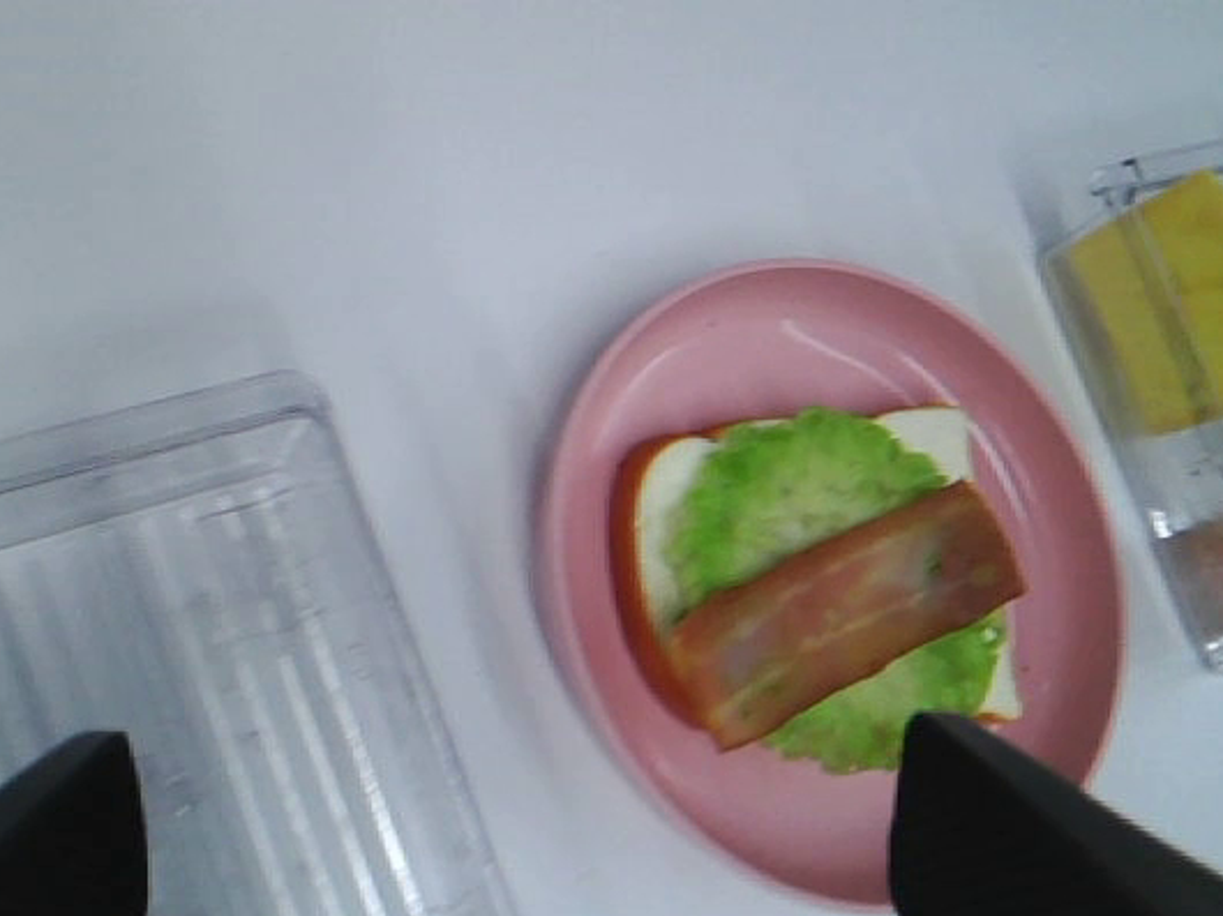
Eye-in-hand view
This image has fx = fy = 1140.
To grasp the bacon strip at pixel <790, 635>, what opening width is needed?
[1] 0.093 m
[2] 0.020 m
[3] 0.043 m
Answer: 3
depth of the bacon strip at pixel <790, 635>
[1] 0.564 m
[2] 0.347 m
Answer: 2
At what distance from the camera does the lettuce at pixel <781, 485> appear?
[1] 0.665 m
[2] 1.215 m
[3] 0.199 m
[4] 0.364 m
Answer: 4
